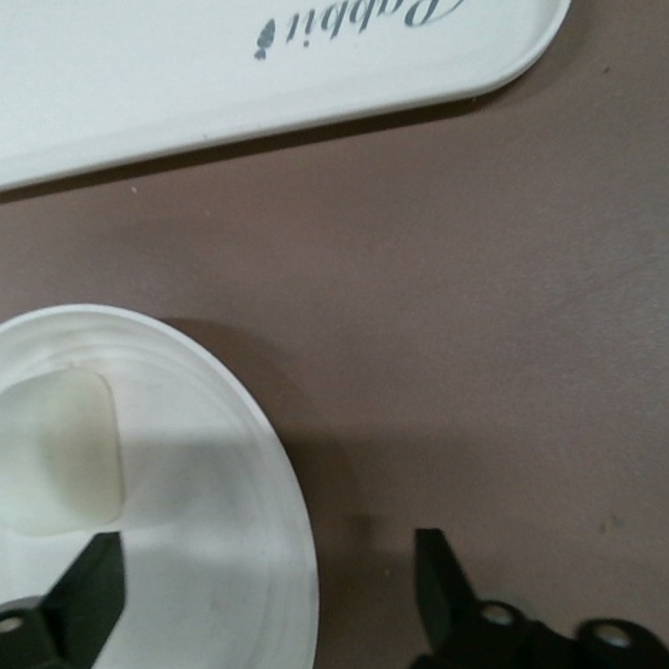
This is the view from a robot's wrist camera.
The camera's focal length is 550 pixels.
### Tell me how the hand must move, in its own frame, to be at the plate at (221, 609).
2 cm left, 4 cm down, 3 cm forward.

